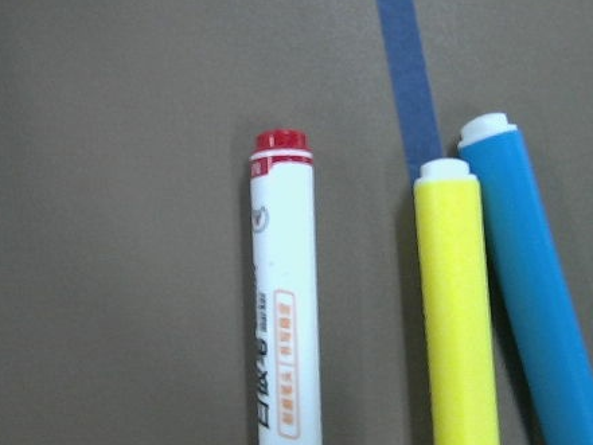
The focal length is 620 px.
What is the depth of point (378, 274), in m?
0.16
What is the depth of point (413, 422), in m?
0.16
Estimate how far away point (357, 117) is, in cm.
16.2
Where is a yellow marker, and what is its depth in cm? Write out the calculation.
Position in the image: (451, 234)
Endpoints: (428, 365), (492, 360)
Size in pixels = √((492 − 428)² + (365 − 360)²) = 64 px
True size ≈ 1.4 cm
Distance from the camera = focal length × true size / size in pixels = 620 × 1.4 / 64 = 13.6 cm
